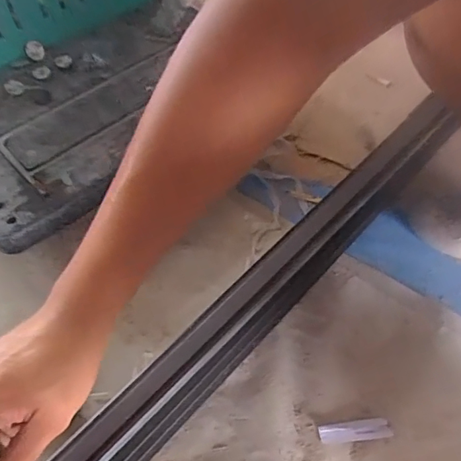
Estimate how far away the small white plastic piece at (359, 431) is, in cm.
57.6
